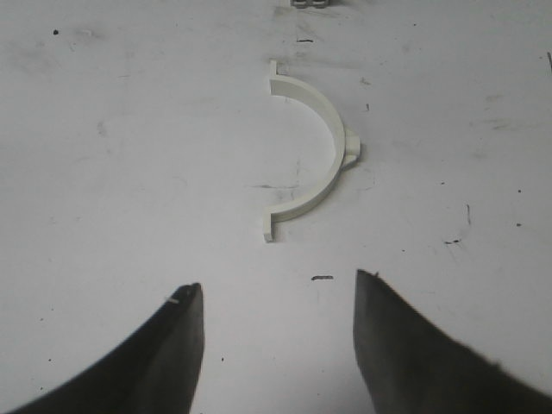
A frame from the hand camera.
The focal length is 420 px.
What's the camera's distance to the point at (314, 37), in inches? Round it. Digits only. 15
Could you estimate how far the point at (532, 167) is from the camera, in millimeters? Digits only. 331
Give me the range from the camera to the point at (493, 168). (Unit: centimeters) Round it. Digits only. 33
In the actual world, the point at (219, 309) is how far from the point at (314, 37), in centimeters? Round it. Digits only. 25
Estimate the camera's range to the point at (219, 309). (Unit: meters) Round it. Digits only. 0.30
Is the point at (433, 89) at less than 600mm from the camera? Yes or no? yes
